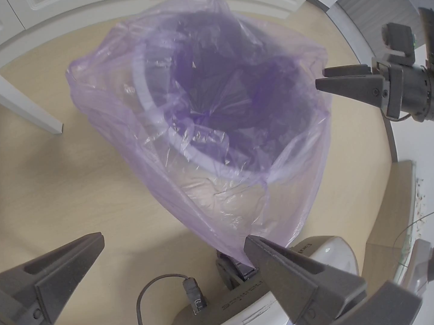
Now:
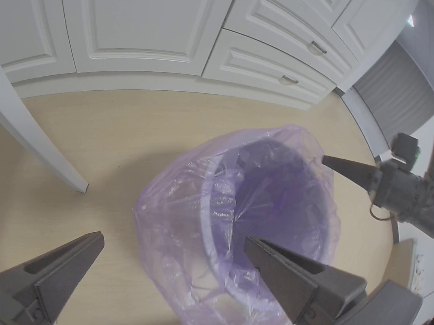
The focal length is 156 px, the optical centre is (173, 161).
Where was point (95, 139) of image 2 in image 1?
[59, 82]
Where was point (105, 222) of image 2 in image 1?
[87, 153]
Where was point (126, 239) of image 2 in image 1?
[111, 163]
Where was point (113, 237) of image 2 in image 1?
[98, 165]
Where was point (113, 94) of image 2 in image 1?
[68, 37]
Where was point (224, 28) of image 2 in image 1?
out of view
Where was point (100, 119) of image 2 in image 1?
[60, 63]
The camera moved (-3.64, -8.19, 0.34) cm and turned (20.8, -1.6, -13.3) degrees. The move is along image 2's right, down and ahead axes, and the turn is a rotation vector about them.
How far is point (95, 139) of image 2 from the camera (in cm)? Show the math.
In image 1: (59, 82)
Lens distortion: too large to triangulate
Depth ≈ 40.7 cm
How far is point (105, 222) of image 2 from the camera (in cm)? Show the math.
In image 1: (87, 153)
Lens distortion: too large to triangulate
Depth ≈ 32.2 cm
